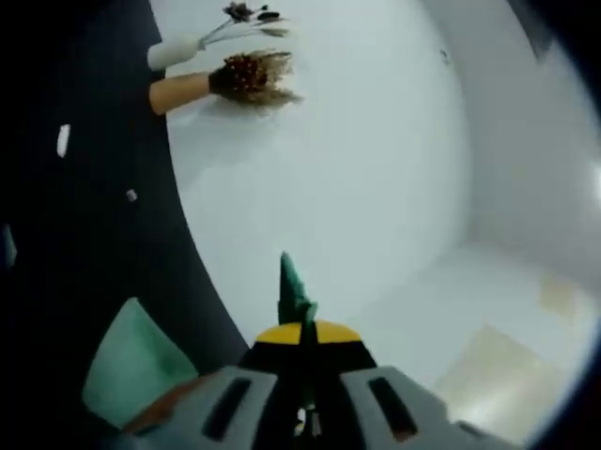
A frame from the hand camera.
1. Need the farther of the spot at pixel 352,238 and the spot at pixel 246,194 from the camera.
the spot at pixel 352,238
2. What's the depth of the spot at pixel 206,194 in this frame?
about 48.1 cm
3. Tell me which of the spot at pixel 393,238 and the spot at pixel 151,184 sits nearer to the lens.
the spot at pixel 151,184
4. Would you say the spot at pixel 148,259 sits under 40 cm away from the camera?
yes
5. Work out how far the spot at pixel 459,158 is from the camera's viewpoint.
about 91.3 cm
